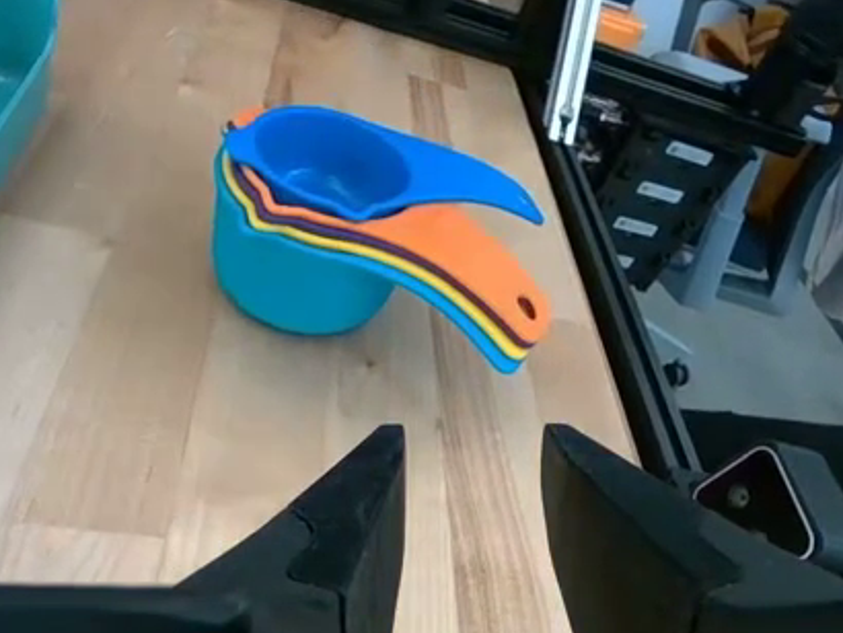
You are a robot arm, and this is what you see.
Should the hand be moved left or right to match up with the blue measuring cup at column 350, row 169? left
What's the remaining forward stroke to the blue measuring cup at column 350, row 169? 185 millimeters
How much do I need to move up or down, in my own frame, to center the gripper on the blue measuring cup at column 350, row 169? up 25 millimeters
